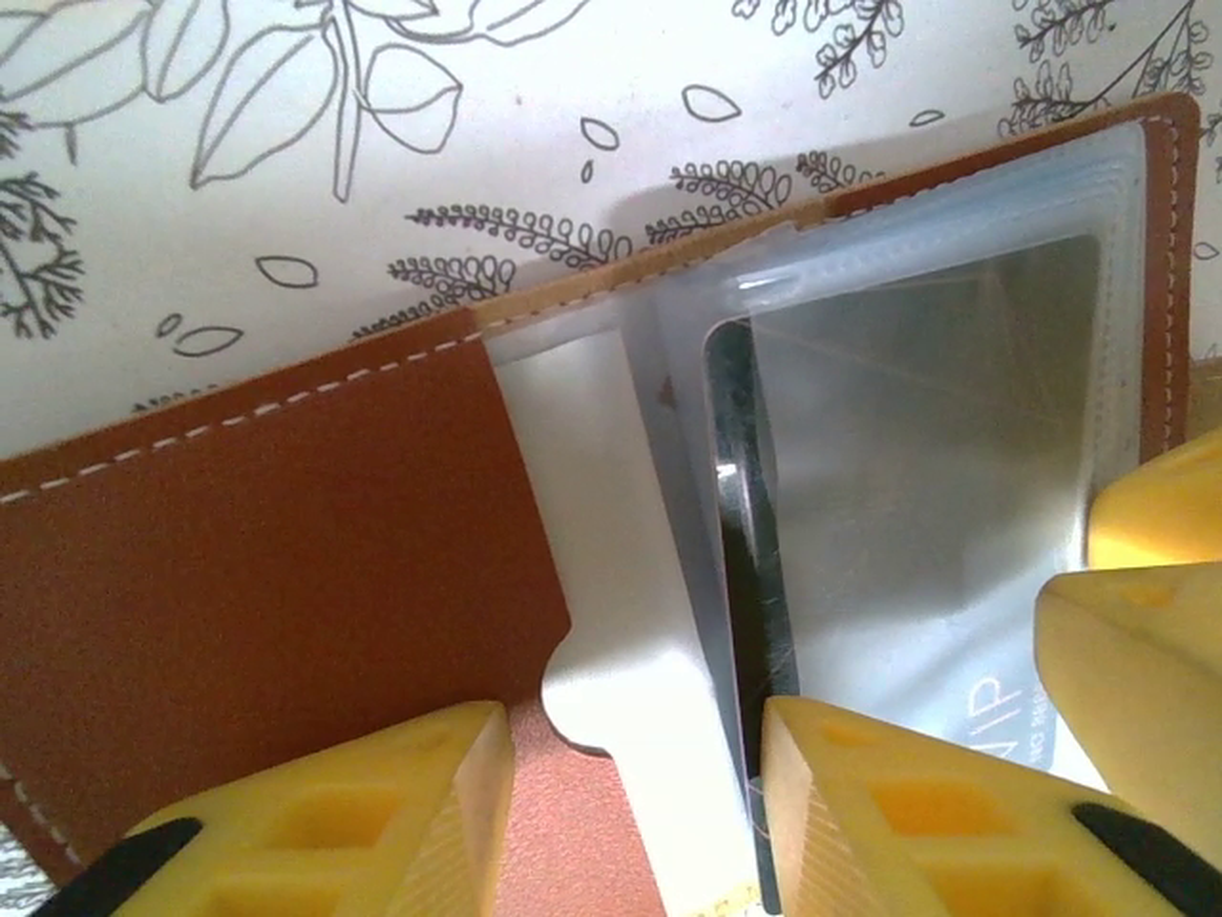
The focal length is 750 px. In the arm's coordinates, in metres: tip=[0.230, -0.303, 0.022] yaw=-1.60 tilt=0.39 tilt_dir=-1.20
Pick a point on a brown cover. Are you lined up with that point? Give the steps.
Brown cover: pixel (291, 562)
Where the gripper would land: (613, 701)
Offset right in the picture ≈ -0.037 m
Offset up in the picture ≈ 0.027 m
Picture right, in the arm's axes = (cos(yaw), sin(yaw)) = (cos(-1.60), sin(-1.60)) = (-0.029, -1.000)
Picture up, in the arm's axes = (-sin(yaw), cos(yaw)) = (1.000, -0.029)
Move = offset right * picture right + offset up * picture up = -0.037 * (-0.029, -1.000) + 0.027 * (1.000, -0.029) = (0.028, 0.036) m
New position = tip + move = (0.230, -0.303) + (0.028, 0.036) = (0.258, -0.267) m
Distance to move = sqrt(0.028^2 + 0.036^2) = 0.046 m
Lined up (within 0.02 m)? 0.046 >= 0.02, so no
